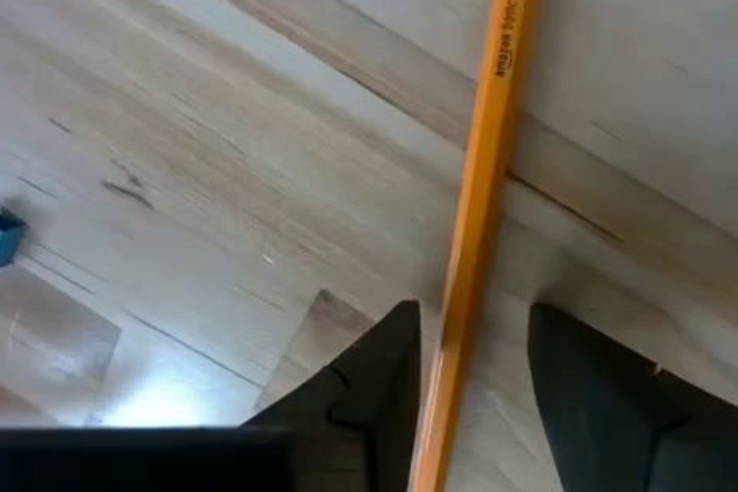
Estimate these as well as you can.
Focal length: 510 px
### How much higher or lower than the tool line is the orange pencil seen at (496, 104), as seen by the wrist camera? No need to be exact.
Looks like 5 cm up.

